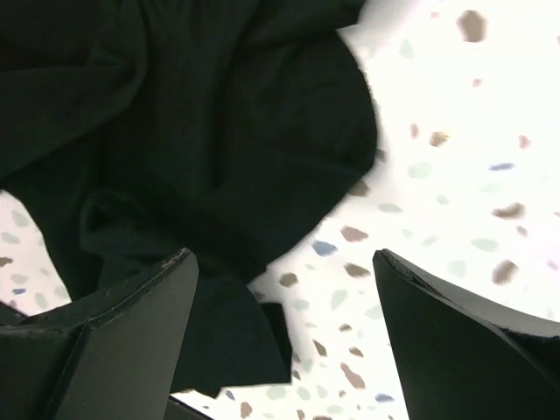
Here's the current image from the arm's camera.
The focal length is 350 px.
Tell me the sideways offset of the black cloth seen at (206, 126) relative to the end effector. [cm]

Left by 5.8 cm.

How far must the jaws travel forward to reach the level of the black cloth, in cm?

Approx. 13.1 cm.

